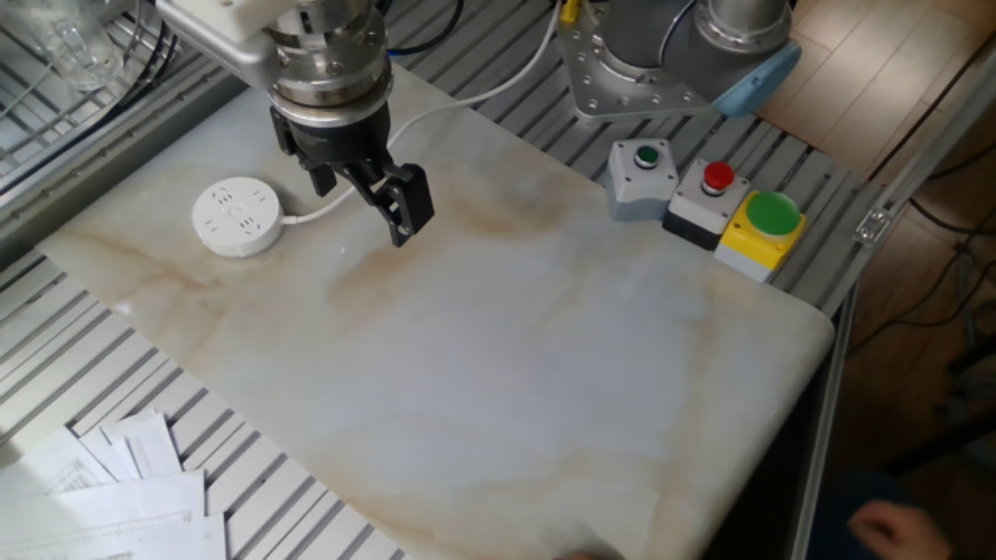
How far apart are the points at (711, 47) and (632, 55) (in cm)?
15.3
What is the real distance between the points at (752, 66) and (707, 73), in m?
0.055
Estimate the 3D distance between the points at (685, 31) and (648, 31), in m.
0.053
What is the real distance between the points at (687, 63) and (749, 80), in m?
0.085
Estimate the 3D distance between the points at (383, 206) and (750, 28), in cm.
49.0
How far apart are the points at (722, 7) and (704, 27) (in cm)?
4.2
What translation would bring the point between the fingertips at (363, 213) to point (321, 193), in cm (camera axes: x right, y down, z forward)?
-3.9, -1.9, 0.7
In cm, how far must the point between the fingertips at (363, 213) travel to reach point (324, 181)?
4.6
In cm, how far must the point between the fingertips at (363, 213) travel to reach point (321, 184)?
4.6
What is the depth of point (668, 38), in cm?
90.2
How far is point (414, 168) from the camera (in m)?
0.538
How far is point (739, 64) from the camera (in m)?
0.841
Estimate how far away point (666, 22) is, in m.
0.897
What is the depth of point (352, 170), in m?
0.554
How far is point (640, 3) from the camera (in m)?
0.905
